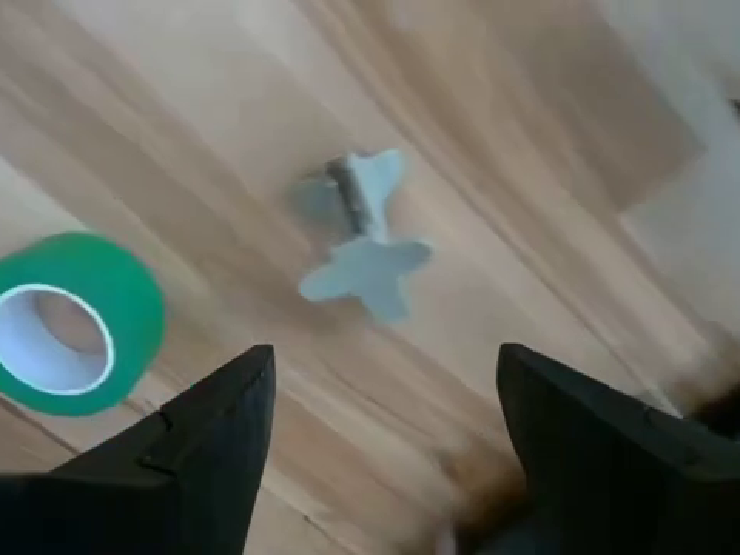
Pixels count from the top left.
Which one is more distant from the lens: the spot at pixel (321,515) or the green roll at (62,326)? The spot at pixel (321,515) lies farther out.
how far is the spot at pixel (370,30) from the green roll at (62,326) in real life Close to 15.9 centimetres.
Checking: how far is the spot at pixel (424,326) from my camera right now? It's roughly 19.3 centimetres from the lens.
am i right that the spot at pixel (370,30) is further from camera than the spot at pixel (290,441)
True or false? false
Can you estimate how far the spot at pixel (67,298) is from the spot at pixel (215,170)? About 7.8 centimetres, straight-line.
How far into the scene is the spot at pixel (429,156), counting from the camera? Somewhere near 16.9 centimetres.
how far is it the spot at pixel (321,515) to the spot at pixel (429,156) Best guess: 17.1 centimetres.
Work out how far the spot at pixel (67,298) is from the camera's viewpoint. 18.3 centimetres.
